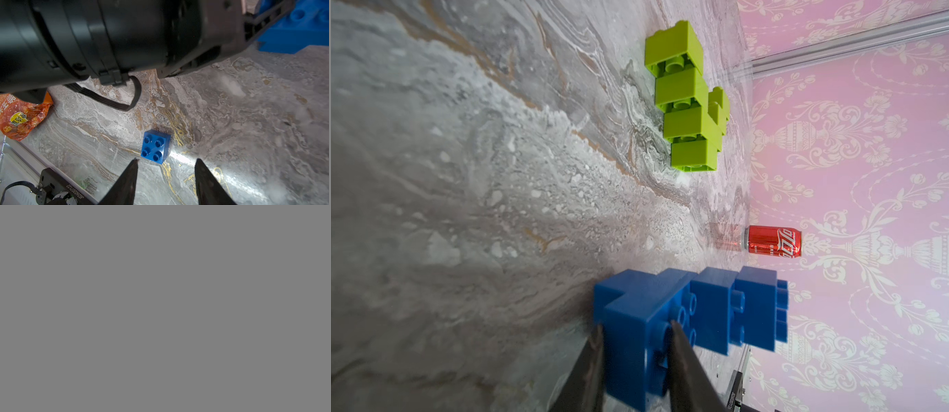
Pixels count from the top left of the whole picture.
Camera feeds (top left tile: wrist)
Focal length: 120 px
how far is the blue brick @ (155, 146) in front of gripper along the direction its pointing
0.043 m.
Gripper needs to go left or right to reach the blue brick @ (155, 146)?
Left.
